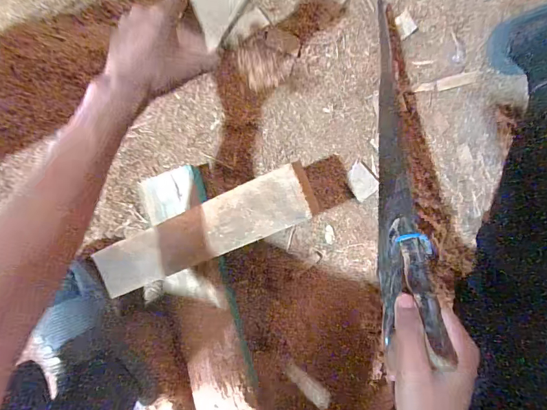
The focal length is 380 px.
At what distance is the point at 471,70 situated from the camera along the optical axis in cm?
56.0

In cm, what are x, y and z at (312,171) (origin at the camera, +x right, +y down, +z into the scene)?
(5.8, -5.1, 56.0)

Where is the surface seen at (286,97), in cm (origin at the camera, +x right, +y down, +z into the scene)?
(1.9, -16.2, 56.9)

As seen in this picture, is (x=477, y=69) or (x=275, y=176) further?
(x=477, y=69)

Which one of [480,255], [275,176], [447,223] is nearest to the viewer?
[275,176]

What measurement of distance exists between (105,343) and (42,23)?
0.497m

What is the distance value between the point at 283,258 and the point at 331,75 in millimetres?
283

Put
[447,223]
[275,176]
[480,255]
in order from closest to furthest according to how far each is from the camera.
[275,176]
[480,255]
[447,223]

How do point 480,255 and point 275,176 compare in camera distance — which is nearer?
point 275,176

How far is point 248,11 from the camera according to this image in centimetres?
55.6

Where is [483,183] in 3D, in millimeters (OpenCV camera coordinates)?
(307, -32, 547)

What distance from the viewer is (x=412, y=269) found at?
0.338m

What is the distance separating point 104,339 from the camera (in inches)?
20.33

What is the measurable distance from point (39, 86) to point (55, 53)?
0.194 feet

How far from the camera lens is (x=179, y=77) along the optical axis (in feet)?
1.269

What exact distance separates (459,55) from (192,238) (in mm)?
473

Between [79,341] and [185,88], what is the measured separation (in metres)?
0.381

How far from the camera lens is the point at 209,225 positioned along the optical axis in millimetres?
450

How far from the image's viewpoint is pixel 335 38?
0.556m

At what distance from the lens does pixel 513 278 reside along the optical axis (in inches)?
16.84

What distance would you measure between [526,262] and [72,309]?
1.801 ft

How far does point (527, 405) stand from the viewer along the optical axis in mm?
375
